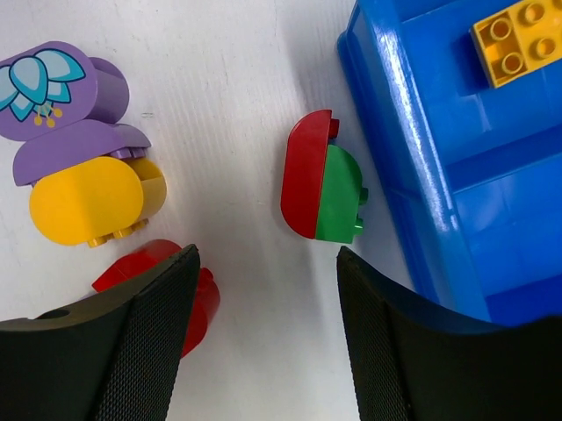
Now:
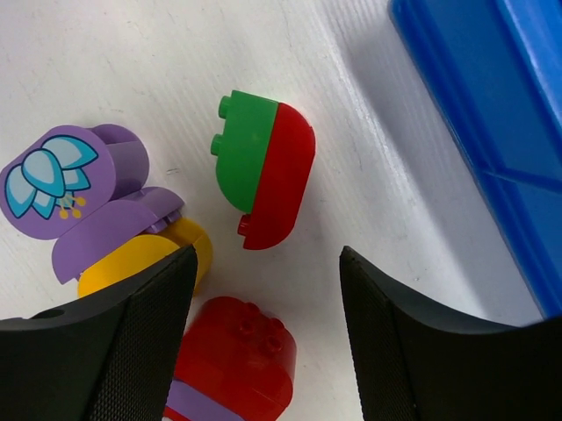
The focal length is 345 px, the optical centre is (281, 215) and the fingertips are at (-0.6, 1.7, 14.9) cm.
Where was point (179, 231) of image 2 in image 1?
[140, 167]
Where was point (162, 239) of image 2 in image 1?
[124, 164]
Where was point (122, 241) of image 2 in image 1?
[86, 158]
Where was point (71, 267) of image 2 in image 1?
[30, 172]
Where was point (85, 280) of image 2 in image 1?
[40, 189]
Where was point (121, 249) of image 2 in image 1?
[83, 165]
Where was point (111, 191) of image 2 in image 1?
[88, 111]
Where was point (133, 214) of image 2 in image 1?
[102, 137]
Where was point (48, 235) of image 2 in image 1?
[17, 136]
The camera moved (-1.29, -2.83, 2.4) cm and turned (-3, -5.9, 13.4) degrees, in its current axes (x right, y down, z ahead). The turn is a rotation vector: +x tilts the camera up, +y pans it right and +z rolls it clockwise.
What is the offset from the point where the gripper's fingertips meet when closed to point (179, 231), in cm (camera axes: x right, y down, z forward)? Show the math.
In image 1: (140, 167)
Lens distortion: small
Without the rotation = (140, 167) rotated by (3, 5.9, -13.4) degrees = (170, 180)
Parallax in y = 180 - 231 = -51 px
Pixels from centre = 180 - 215 = -35 px
Depth = (focal length * move down - pixels from centre * move ahead) / parallax = (345 * (-2.83) - (-35) * 2.4) / (-51) = (-976.35 - (-84)) / (-51) = -892.35 / (-51) = 17.5 cm
Right of the camera = (x - centre x) * depth / focal length = (179 - 281) * 17.5 / 345 = -5.2 cm
Down from the camera = (y - centre y) * depth / focal length = (231 - 215) * 17.5 / 345 = 0.8 cm
From the fingertips = (right, down, depth) - fingertips = (-5.2, 0.8, 17.5) - (-0.6, 1.7, 14.9) = (-4.6, -0.9, 2.6) cm
Between the fingers? no
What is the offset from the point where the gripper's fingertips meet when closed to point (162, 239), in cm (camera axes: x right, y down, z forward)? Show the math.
In image 1: (124, 164)
Lens distortion: small
Without the rotation = (124, 164) rotated by (3, 5.9, -13.4) degrees = (155, 181)
Parallax in y = 181 - 239 = -58 px
Pixels from centre = 181 - 215 = -34 px
Depth = (focal length * move down - pixels from centre * move ahead) / parallax = (345 * (-2.83) - (-34) * 2.4) / (-58) = (-976.35 - (-81.6)) / (-58) = -894.75 / (-58) = 15.4 cm
Right of the camera = (x - centre x) * depth / focal length = (162 - 281) * 15.4 / 345 = -5.3 cm
Down from the camera = (y - centre y) * depth / focal length = (239 - 215) * 15.4 / 345 = 1.1 cm
From the fingertips = (right, down, depth) - fingertips = (-5.3, 1.1, 15.4) - (-0.6, 1.7, 14.9) = (-4.7, -0.6, 0.5) cm
Between the fingers? maybe
